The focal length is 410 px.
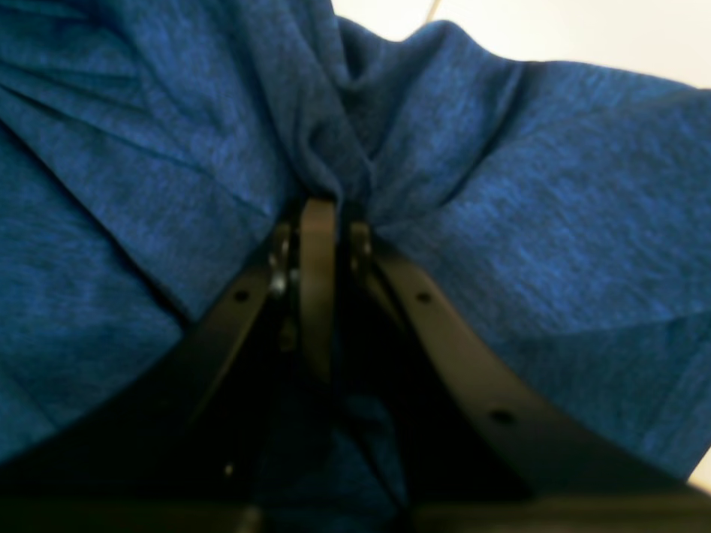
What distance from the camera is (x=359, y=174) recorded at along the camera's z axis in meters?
0.114

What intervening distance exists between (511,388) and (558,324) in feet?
0.197

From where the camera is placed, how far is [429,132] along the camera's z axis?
11.1cm

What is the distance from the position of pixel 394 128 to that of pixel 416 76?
14mm

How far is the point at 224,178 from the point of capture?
0.365 feet

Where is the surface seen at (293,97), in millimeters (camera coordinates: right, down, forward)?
(-16, -44, 106)

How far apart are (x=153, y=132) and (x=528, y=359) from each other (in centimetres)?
12.2

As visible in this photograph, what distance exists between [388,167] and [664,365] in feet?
0.318

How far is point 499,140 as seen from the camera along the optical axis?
0.114 meters

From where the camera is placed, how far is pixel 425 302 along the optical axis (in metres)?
0.082

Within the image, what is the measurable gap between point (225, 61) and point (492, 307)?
0.096 m

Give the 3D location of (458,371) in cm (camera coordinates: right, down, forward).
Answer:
(1.6, 1.6, 6.6)

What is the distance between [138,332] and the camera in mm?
116

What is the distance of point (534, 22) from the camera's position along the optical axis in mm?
112

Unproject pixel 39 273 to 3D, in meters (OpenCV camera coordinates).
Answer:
(-0.090, 0.002, 0.112)

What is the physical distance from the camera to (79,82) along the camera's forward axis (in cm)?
10.9

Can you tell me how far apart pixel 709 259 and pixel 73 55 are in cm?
18.0

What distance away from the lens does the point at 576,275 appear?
113 millimetres
